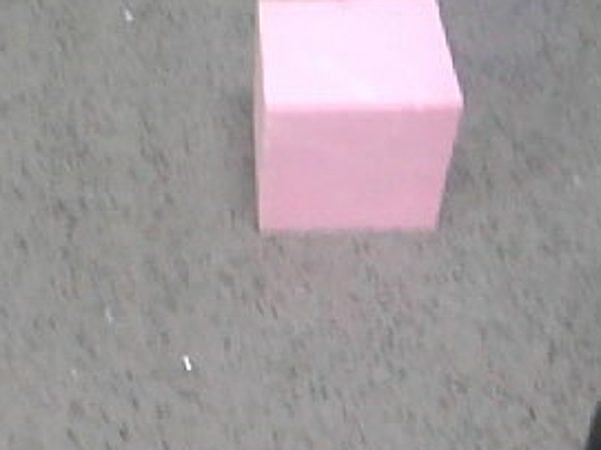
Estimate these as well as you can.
Query: At what distance from the camera does pixel (222, 123) appear? Tell me briefly.
Result: Looks like 42.1 centimetres.
Query: i need the depth for pixel (163, 29)
Tell me briefly.
Result: Pixel (163, 29) sits about 46.1 centimetres away.
Query: I'd like the distance from the camera to pixel (98, 273). Tell me briefly.
Result: Pixel (98, 273) sits about 36.6 centimetres away.
Query: Where along the depth axis is pixel (103, 293), counting from the camera? Tell me briefly.
Result: About 36.0 centimetres.
Query: i need the depth for pixel (96, 293)
Tell me briefly.
Result: Roughly 36.0 centimetres from the viewpoint.
Query: In this picture, how far from the camera is pixel (249, 446)? Tell me briefly.
Result: Approximately 32.3 centimetres.
